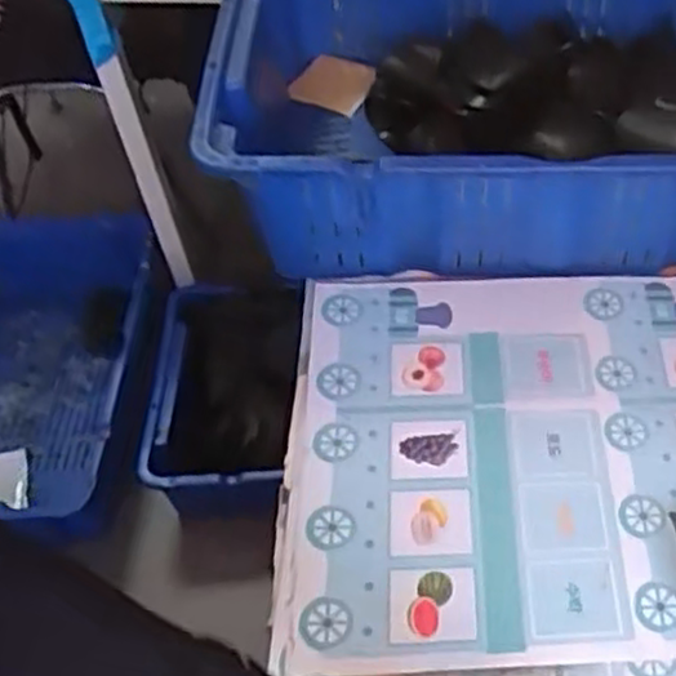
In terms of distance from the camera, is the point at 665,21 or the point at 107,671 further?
the point at 665,21

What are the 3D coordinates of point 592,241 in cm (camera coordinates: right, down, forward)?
(26.0, -9.8, 86.1)

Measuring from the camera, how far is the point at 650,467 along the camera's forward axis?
748 millimetres

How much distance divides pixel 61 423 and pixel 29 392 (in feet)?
0.339

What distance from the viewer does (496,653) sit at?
26.02 inches

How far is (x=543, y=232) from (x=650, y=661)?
0.418 meters

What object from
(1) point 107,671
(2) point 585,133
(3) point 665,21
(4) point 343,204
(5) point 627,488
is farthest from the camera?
(3) point 665,21

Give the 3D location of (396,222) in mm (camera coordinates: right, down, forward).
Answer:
(62, -113, 862)

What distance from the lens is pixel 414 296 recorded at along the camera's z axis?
2.952 ft

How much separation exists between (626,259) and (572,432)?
0.213m

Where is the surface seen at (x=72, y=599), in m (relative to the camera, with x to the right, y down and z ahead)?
(-0.120, 0.123, 0.445)

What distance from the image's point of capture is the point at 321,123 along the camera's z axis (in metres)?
1.104

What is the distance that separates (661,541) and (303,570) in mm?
296

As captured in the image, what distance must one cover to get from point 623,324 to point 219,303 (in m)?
1.132

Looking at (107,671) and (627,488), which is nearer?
(107,671)

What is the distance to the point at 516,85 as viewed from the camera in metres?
0.988

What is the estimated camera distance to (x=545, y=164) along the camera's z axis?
766 millimetres

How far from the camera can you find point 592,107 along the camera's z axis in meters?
0.941

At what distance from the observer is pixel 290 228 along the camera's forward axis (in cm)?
89.7

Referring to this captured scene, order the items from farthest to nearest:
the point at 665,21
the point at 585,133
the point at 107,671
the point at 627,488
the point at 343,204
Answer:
the point at 665,21
the point at 585,133
the point at 343,204
the point at 627,488
the point at 107,671

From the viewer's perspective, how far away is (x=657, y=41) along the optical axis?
1071 mm

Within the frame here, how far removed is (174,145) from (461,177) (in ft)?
4.656

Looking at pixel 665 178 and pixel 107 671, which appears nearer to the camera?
pixel 107 671
